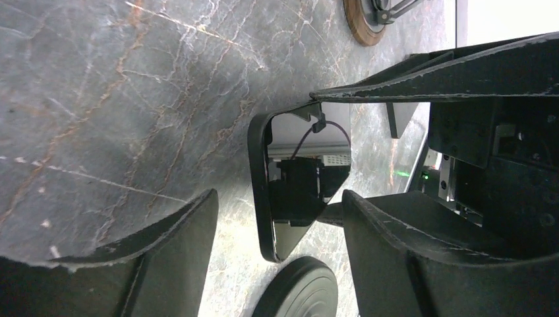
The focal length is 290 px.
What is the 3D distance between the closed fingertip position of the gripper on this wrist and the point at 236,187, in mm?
37

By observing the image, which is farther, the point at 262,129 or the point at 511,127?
the point at 511,127

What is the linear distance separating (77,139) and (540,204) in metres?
0.189

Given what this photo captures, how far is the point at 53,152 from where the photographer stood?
0.103 m

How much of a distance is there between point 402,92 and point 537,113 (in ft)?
0.195

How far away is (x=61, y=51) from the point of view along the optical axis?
10.1 centimetres

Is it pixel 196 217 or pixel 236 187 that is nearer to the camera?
pixel 196 217

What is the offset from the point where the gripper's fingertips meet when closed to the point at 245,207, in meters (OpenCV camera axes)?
(-0.023, 0.012, 0.034)

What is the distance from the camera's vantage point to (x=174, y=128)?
0.454 ft

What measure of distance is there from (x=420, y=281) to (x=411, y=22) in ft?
1.313

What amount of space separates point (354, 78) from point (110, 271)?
0.856 ft

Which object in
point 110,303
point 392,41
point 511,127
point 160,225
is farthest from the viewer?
point 392,41

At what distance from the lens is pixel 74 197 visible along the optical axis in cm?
11.0

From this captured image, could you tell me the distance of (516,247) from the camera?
130 millimetres

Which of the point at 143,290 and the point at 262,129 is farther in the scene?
the point at 262,129

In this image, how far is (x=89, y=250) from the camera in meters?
0.116

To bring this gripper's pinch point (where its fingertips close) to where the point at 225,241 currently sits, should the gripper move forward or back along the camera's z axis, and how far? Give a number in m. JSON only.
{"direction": "forward", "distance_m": 0.024}

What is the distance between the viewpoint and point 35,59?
0.096 metres

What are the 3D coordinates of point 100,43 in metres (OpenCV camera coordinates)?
(-0.071, -0.045, 0.110)

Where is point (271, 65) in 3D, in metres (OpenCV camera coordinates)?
(-0.008, -0.061, 0.185)

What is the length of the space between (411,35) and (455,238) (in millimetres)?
332

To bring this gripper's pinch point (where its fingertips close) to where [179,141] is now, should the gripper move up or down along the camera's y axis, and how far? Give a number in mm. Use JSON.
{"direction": "up", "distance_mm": 27}

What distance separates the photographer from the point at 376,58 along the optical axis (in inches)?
12.01

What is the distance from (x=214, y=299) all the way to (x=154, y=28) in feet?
0.496

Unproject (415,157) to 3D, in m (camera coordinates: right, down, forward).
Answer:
(0.220, -0.003, 0.475)

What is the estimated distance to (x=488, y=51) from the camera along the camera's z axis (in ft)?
0.367

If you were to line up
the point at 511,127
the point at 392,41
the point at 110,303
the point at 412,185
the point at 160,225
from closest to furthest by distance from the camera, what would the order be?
the point at 110,303
the point at 160,225
the point at 511,127
the point at 392,41
the point at 412,185
